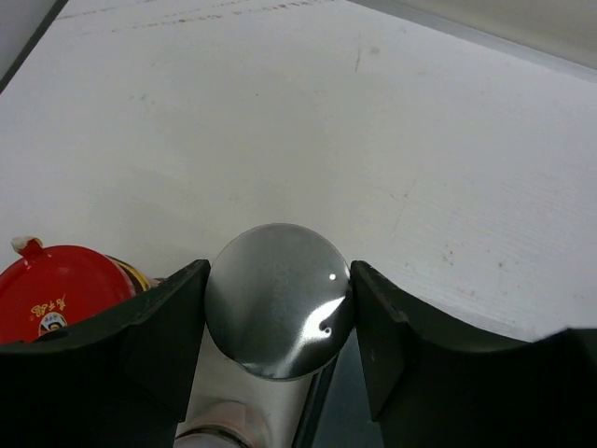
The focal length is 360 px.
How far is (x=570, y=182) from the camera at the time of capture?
1.002 feet

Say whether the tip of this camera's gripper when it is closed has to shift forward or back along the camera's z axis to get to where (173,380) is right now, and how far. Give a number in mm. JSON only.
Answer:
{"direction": "back", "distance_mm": 44}

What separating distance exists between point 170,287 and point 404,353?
70 mm

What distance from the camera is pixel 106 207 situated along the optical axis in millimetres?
302

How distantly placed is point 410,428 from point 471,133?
11.92 inches

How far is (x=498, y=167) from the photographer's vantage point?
0.31 meters

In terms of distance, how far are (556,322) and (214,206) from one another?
0.931 ft

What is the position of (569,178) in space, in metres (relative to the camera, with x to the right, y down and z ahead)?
(0.237, -0.043, 0.307)

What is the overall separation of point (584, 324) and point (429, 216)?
0.14 m

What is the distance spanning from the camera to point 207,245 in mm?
293

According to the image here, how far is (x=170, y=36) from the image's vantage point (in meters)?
0.35

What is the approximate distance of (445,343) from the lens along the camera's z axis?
0.07m

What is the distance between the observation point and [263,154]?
1.029 feet

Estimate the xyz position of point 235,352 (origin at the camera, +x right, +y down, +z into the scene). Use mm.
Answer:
(-20, 45, 131)

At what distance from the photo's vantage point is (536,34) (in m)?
0.35

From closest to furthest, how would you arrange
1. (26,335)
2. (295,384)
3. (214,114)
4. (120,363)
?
(120,363) → (26,335) → (295,384) → (214,114)

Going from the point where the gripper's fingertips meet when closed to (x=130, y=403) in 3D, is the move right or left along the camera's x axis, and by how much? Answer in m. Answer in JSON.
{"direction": "left", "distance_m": 0.031}

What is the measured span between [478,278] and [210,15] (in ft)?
1.13

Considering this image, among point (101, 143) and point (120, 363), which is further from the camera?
point (101, 143)

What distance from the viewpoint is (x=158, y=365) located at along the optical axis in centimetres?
9.4

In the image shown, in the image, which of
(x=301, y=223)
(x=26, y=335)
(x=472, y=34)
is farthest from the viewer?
(x=472, y=34)

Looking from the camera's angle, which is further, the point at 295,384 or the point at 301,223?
the point at 301,223

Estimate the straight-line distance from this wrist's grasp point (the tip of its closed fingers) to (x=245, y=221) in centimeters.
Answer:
15.4

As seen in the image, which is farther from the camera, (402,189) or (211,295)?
(402,189)

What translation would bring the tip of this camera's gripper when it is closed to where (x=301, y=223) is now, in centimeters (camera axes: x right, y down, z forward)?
(1.3, -2.1, 14.8)

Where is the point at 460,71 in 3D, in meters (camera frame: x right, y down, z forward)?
(0.156, -0.146, 0.334)

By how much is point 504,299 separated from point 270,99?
0.26 meters
